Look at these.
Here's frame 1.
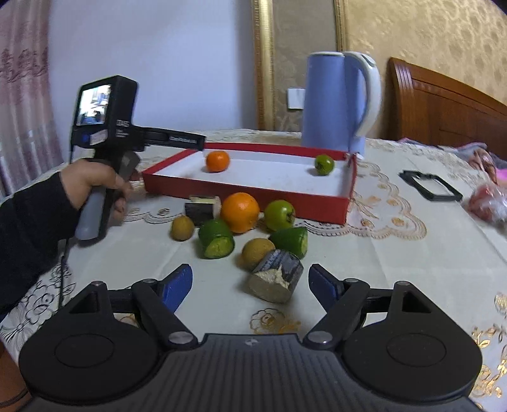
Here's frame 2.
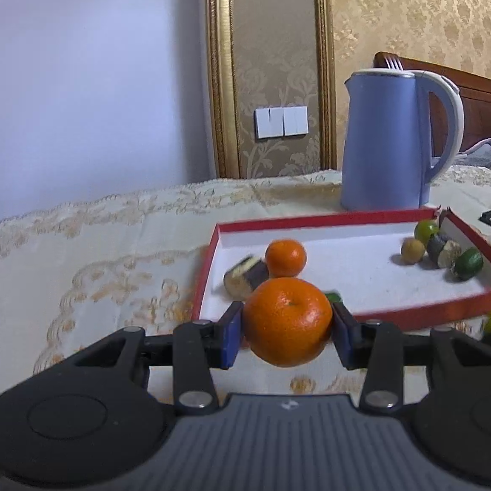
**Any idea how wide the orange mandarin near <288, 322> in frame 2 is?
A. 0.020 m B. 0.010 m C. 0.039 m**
C.

